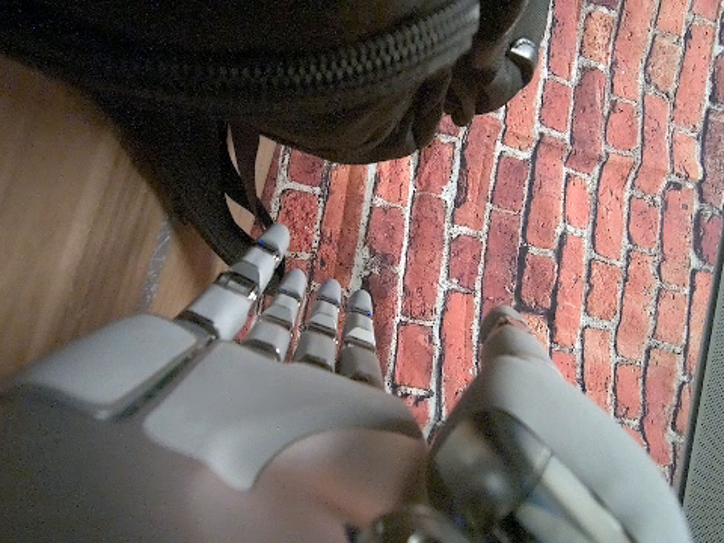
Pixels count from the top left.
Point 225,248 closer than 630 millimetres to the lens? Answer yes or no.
Yes

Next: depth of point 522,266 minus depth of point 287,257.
Looks like 80 millimetres.

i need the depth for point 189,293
Somewhere near 298 millimetres.

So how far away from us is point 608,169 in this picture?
613 millimetres or so.

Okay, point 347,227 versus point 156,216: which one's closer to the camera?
point 156,216

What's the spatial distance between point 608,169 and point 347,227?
My estimate is 489 millimetres.

